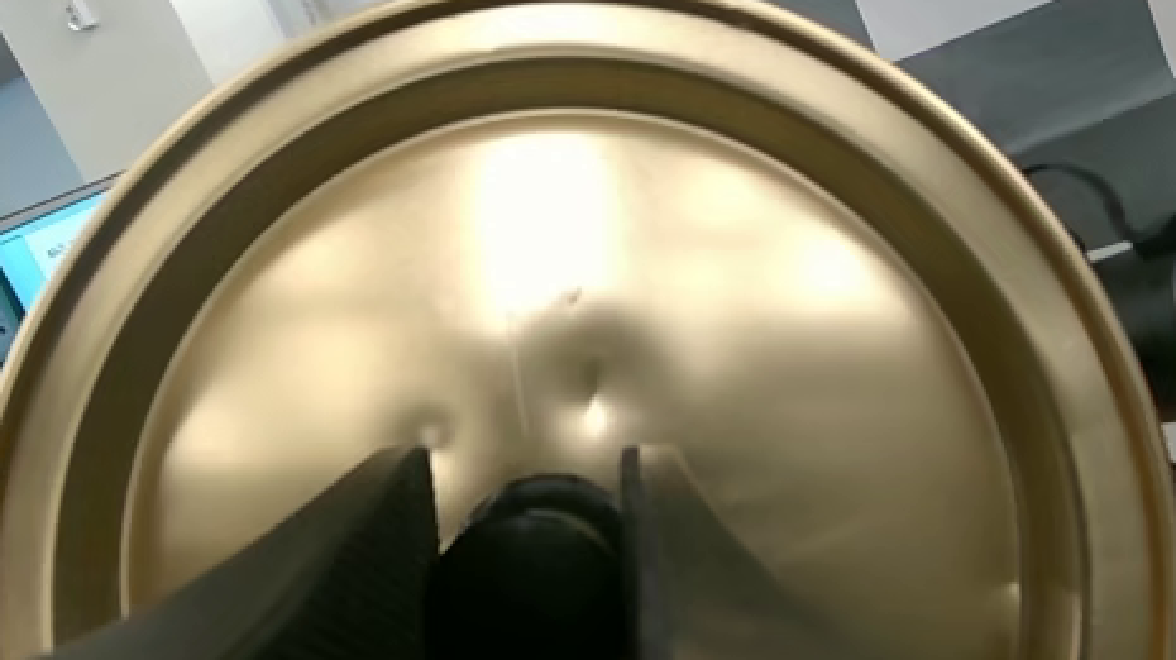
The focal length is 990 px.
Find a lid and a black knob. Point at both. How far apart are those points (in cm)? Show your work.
Lid: at (524, 226), depth ≈ 15.4 cm
Black knob: at (524, 595), depth ≈ 11.4 cm
Difference across the image ≈ 4.4 cm
Depth difference = 15.4 − 11.4 = 4.0 cm
Total distance = √(difference across the image² + depth difference²) = √(4.4² + 4.0²) = 5.9 cm
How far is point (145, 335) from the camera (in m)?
0.151
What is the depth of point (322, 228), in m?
0.157
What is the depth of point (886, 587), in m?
0.143
